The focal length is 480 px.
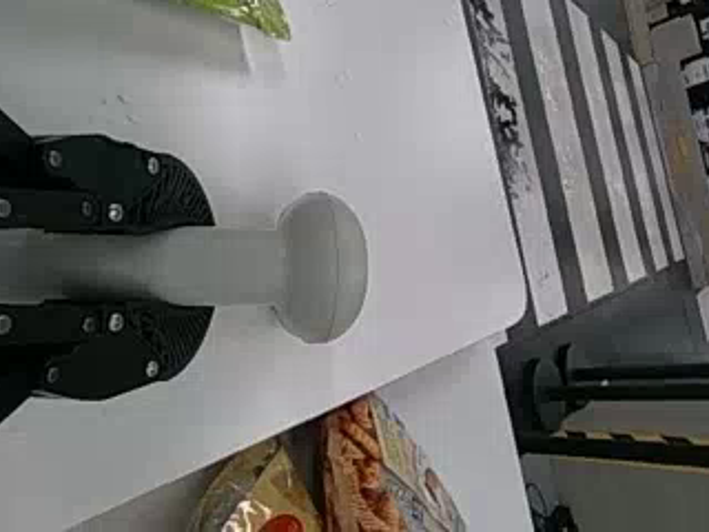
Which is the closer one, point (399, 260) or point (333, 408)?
point (333, 408)

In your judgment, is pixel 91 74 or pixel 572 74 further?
pixel 572 74

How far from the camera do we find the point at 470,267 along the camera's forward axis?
42.1 centimetres

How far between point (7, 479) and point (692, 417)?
8.117 ft

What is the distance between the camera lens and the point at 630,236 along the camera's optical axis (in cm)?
373.0

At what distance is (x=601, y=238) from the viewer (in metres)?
3.191

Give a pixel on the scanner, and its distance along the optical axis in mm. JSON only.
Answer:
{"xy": [322, 267], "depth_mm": 211}

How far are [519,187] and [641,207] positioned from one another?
2.495 metres

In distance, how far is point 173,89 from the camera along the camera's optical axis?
24.6 cm

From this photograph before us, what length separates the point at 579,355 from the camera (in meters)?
2.506

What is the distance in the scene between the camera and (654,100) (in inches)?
217.38

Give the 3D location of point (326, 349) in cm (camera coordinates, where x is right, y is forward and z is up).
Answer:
(-1.6, 28.8, -5.0)

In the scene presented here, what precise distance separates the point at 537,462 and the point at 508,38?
2.164 metres

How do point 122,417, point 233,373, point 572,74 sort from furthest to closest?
1. point 572,74
2. point 233,373
3. point 122,417

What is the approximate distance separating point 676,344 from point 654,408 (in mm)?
2508

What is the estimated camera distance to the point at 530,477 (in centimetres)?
195.1

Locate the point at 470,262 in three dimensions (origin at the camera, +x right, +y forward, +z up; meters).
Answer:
(0.102, 0.422, 0.003)

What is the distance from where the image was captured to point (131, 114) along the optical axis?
228 millimetres
